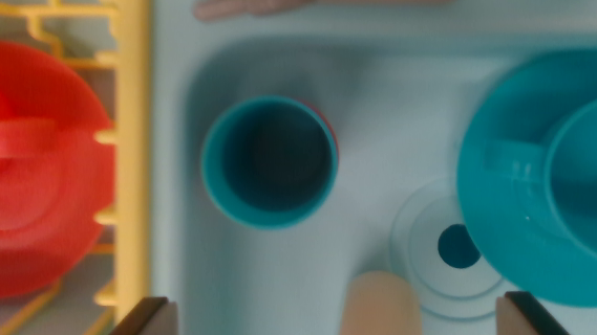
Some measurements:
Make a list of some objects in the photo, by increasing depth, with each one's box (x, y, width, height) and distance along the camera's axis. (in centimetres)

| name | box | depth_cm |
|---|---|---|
| teal cup | [201, 96, 138, 133] | 25.0 |
| red plate | [0, 42, 114, 256] | 25.2 |

